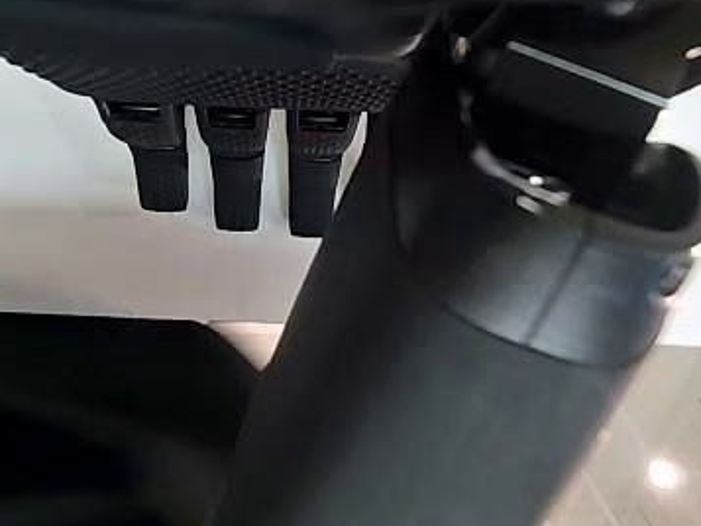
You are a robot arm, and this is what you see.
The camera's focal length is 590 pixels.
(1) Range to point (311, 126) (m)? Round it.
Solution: 0.14 m
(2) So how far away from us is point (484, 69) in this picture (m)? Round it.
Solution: 0.06 m
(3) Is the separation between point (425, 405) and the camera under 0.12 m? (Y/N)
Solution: Y
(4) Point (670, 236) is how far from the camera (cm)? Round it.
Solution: 6 cm
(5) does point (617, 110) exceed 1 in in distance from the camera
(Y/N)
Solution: Y
